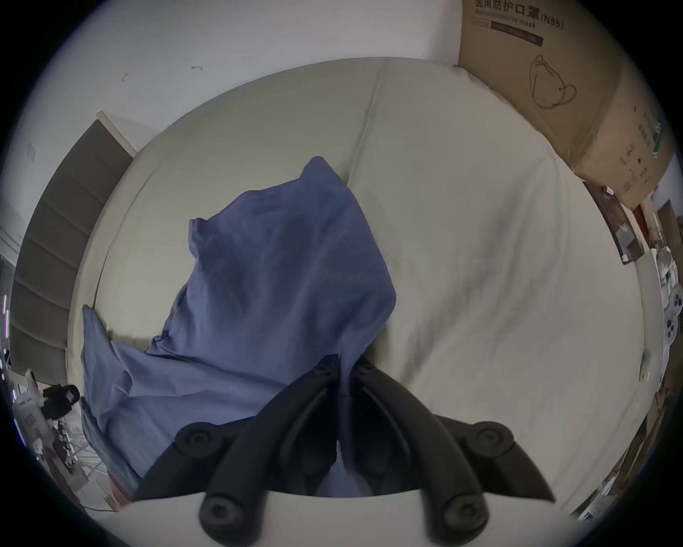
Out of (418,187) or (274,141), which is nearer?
(418,187)

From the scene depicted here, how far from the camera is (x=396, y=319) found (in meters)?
0.128

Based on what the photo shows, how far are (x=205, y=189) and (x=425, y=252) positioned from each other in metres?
0.268

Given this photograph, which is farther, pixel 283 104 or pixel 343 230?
pixel 283 104

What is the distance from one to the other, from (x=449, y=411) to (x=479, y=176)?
0.698 ft

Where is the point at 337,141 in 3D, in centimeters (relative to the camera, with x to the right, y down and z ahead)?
(-0.5, -15.3, 20.2)

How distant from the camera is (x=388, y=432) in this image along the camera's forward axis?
57mm

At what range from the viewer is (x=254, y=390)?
11.6 centimetres

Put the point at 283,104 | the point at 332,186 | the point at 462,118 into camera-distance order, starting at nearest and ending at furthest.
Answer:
the point at 332,186 → the point at 462,118 → the point at 283,104

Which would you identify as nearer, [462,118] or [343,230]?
[343,230]

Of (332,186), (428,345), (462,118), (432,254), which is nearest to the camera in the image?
(428,345)

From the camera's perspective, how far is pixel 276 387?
0.379 feet

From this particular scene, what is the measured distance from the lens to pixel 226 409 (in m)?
0.114

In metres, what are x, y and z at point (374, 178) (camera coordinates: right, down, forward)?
(0.030, -0.088, 0.172)

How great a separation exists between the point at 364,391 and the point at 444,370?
71mm

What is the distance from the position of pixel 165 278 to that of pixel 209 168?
17.1 cm

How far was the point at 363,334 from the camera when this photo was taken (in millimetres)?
125

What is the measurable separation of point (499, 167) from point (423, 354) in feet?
0.734

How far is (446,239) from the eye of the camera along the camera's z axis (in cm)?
14.2

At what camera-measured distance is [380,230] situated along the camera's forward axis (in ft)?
0.499

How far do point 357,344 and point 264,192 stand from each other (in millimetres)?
158

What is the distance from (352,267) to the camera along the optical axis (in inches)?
5.34

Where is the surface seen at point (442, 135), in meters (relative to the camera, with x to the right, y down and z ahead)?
(0.124, -0.169, 0.190)
